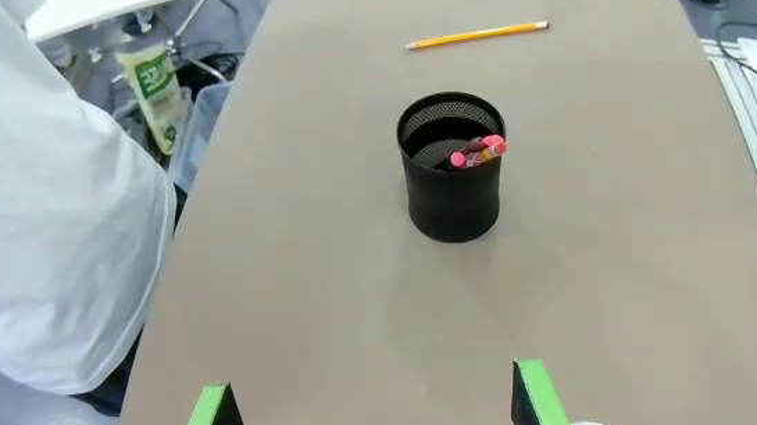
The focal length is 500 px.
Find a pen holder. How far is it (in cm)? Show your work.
Location: (453, 203)
Edges: (451, 92), (451, 242)
Apparent span = 242 − 92 = 150 px
Physical span ≈ 12.6 cm
Distance = focal length × physical span / apparent span = 500 × 12.6 / 150 = 42.0 cm
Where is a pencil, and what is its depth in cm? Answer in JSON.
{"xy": [534, 25], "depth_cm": 55.5}
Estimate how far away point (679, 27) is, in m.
0.531
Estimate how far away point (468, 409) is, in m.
0.361
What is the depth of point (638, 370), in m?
0.348
